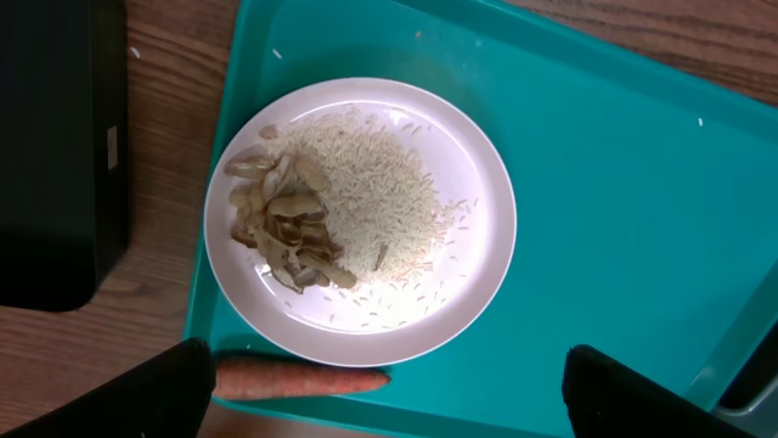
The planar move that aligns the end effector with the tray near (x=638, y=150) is sixteen centimetres to the right and zero centimetres up.
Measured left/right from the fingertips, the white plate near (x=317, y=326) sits five centimetres to the left.
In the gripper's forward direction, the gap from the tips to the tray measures eighteen centimetres.
